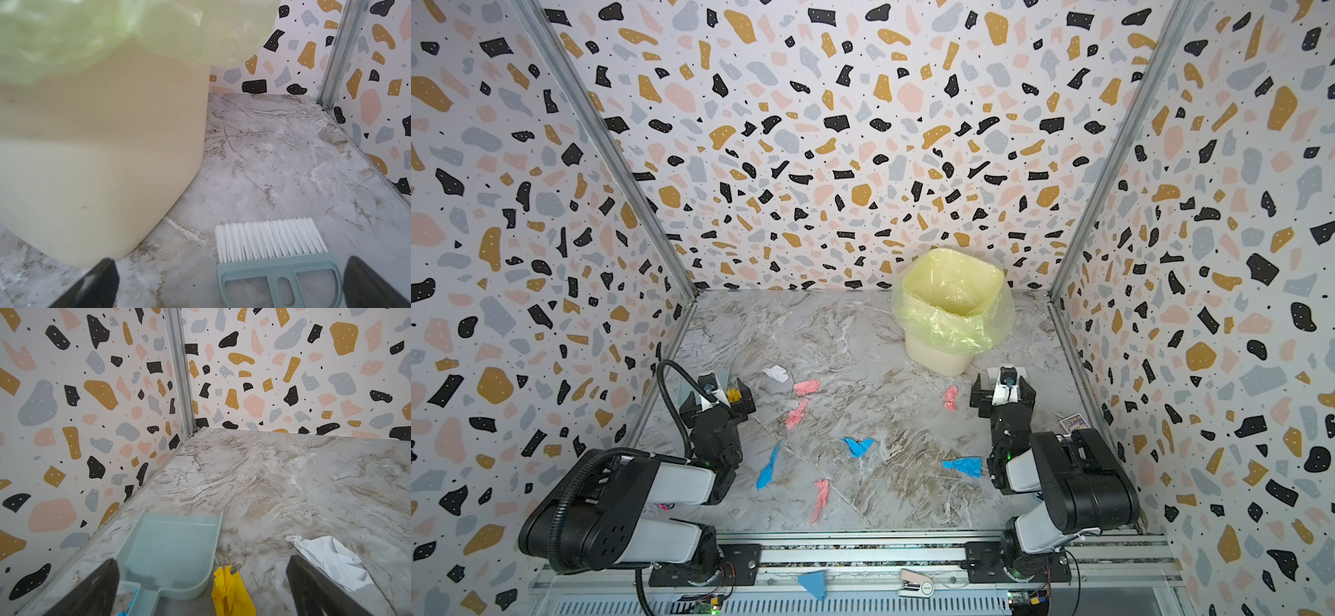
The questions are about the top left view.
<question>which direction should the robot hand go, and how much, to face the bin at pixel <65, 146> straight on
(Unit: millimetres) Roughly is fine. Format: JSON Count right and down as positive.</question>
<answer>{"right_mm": -81, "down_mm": -31}</answer>
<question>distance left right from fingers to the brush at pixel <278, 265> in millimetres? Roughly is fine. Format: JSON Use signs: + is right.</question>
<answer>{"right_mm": 45}</answer>
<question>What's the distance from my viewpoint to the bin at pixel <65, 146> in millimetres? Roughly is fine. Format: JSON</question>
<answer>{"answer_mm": 117}</answer>
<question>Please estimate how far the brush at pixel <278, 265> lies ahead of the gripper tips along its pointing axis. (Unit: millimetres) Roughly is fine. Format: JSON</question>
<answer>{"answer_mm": 76}</answer>
